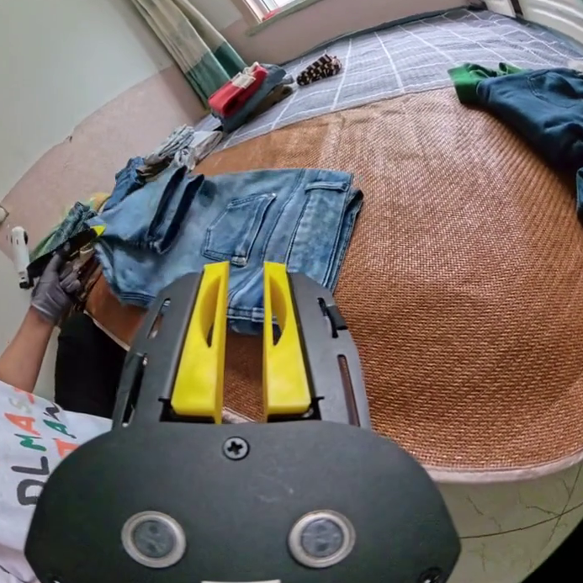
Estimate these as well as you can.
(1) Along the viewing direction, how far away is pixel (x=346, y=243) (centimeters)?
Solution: Close to 36.7 centimeters.
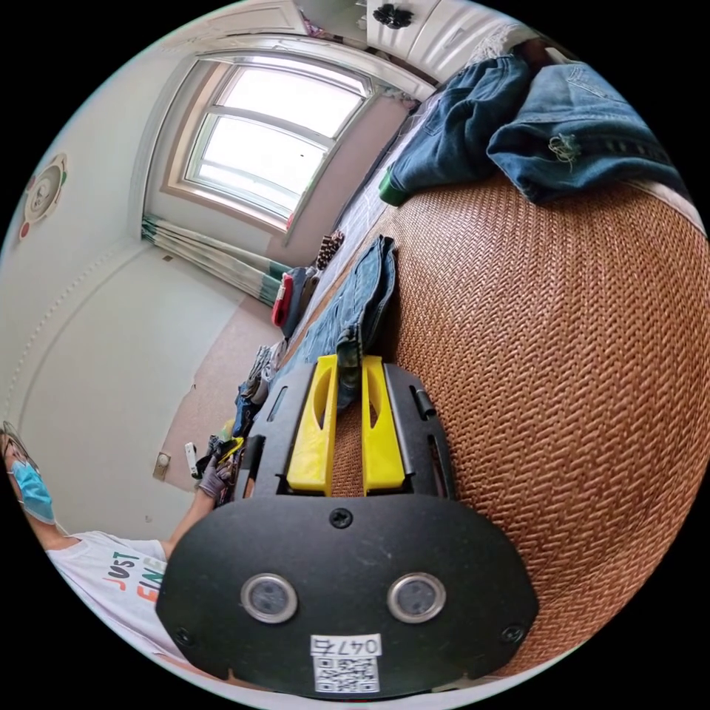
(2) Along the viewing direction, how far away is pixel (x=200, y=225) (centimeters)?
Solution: Close to 207.8 centimeters.
